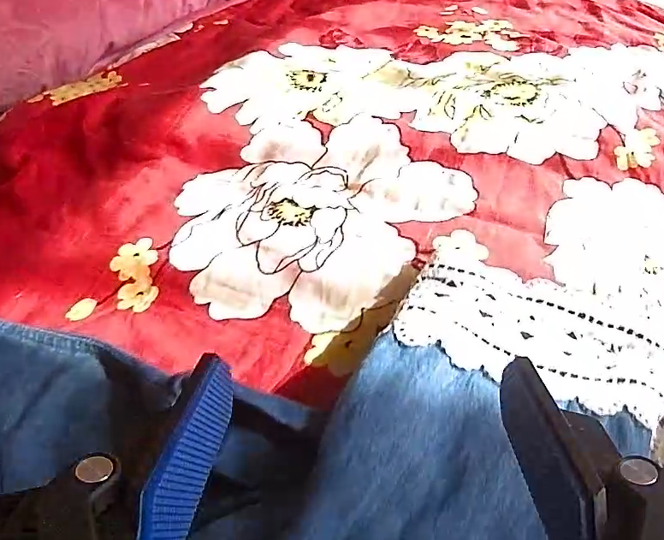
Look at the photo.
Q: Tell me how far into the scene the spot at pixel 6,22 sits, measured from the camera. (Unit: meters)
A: 0.414 m, roughly.
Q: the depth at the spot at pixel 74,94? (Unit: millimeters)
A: I'd say 439 mm.
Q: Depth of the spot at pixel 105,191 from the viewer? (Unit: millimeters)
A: Approximately 337 mm.
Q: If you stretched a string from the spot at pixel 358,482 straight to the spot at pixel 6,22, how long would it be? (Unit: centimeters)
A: ~52.7 cm
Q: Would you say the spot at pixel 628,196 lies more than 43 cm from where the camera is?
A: no
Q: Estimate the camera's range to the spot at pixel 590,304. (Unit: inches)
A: That's 8.5 in.
